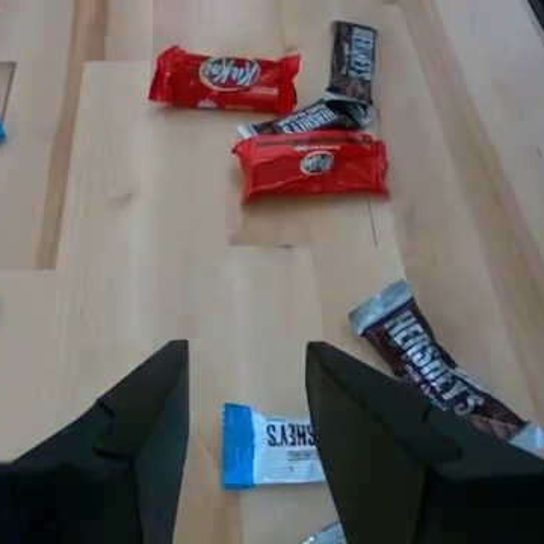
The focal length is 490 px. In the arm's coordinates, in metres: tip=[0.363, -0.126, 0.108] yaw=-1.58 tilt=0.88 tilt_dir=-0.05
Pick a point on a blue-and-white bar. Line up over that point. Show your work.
Blue-and-white bar: pixel (269, 448)
Going straight down, the gripper lands at: (220, 452)
Error right in the picture ≈ 0.019 m
Error up in the picture ≈ 0.000 m
Picture right, in the arm's axes = (cos(yaw), sin(yaw)) = (cos(-1.58), sin(-1.58)) = (-0.009, -1.000)
Picture up, in the arm's axes = (-sin(yaw), cos(yaw)) = (1.000, -0.009)
Move = error right · picture right + error up · picture up = 0.019 · (-0.009, -1.000) + 0.000 · (1.000, -0.009) = (0.000, -0.019) m
Target = tip + move = (0.363, -0.126) + (0.000, -0.019) = (0.363, -0.145) m
Distance to move = √(0.000² + (-0.019)²) = 0.019 m
Lined up already (within 0.02 m)? 0.019 < 0.02, so yes
